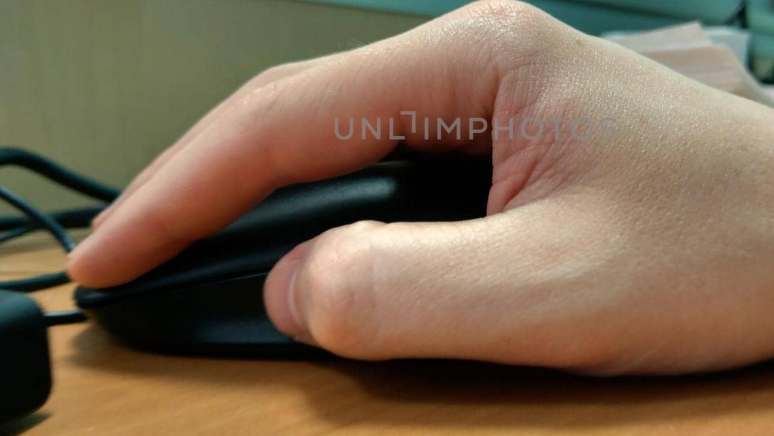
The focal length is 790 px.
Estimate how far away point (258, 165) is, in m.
0.162
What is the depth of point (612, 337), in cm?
13.6
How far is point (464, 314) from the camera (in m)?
0.133
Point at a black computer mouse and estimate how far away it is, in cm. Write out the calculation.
Pixel: (257, 240)
Opposite edges: (113, 332), (484, 158)
Span in the image = sqrt((484 - 113)^2 + (332 - 158)^2) = 410 px
Physical span: about 8.5 cm
Distance from the camera = focal length * physical span / span in the image = 790 * 8.5 / 410 = 16.4 cm
